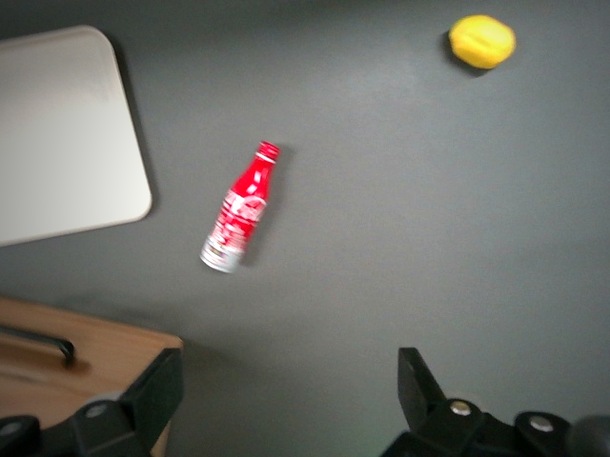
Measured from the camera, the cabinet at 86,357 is 467 mm away.
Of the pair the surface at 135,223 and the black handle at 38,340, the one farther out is the surface at 135,223.
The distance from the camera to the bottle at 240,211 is 489 mm.
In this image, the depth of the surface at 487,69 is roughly 501 mm.
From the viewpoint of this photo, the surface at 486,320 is 562 mm away.
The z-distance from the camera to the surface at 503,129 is 516 mm.
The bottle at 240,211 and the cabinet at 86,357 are 272 mm apart.
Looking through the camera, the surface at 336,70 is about 505 mm away.
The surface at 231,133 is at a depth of 520 mm.
